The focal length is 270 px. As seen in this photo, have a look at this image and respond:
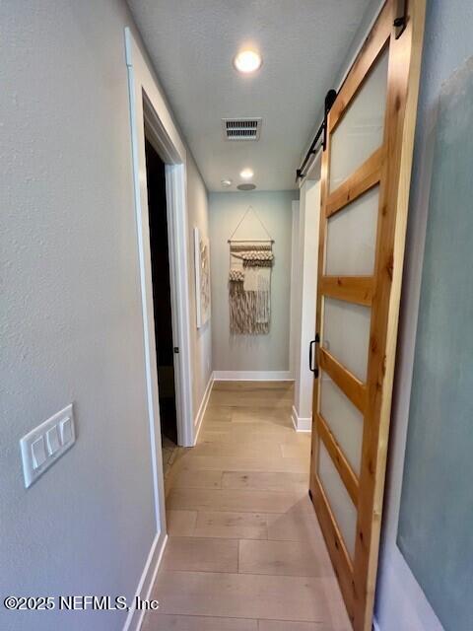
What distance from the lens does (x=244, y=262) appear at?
11.7ft

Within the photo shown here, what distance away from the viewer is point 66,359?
72 centimetres

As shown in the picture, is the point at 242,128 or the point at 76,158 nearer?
the point at 76,158

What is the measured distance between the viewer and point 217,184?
3.15 meters

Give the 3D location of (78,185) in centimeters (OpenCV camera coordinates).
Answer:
(-45, -37, 77)

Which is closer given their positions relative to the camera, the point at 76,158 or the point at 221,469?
the point at 76,158

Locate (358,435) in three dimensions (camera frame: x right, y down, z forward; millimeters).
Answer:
(519, 511, 1150)

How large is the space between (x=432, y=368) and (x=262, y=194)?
10.4 feet

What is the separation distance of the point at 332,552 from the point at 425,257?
4.97 feet

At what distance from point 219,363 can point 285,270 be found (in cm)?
158

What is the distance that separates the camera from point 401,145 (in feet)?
2.58

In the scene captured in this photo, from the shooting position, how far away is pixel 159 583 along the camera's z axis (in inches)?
51.7

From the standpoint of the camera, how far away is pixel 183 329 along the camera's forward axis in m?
2.17

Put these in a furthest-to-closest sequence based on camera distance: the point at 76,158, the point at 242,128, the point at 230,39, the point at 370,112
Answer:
the point at 242,128, the point at 230,39, the point at 370,112, the point at 76,158

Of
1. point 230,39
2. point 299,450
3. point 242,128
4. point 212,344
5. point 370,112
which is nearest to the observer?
point 370,112

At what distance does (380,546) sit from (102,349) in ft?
4.25

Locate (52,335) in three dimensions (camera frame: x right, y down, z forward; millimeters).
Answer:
(-452, 50, 664)

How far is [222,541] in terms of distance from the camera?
5.00ft

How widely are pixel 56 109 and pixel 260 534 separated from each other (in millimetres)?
2084

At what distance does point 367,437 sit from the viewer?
1.01 metres

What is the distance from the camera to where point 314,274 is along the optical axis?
2406 mm

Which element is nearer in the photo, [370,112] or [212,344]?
[370,112]

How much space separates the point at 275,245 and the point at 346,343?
251 centimetres
